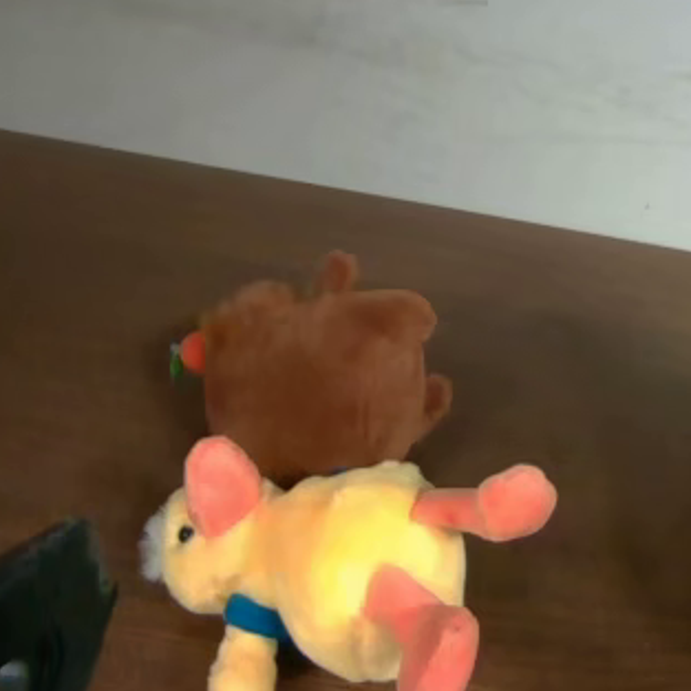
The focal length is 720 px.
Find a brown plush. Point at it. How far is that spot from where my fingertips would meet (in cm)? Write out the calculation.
Where the fingertips would meet: pixel (447, 552), depth ≈ 9.5 cm
Brown plush: pixel (323, 396), depth ≈ 28.9 cm
Ahead = object depth - fingertip depth = 28.9 - 9.5 = 19.4 cm
Right of the fingertips ≈ -5.2 cm
Down from the fingertips ≈ 0.5 cm
Distance = √(ahead² + right² + down²) = √(19.4² + (-5.2)² + 0.5²) = 20.1 cm
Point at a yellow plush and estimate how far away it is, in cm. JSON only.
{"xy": [327, 561], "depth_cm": 21.9}
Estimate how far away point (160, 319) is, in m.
0.420
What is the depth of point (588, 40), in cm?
55.3
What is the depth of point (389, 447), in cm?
30.2
